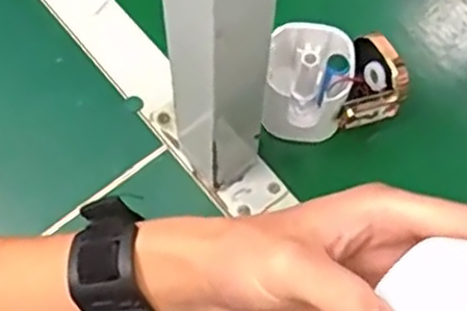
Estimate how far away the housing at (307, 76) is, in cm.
49.0
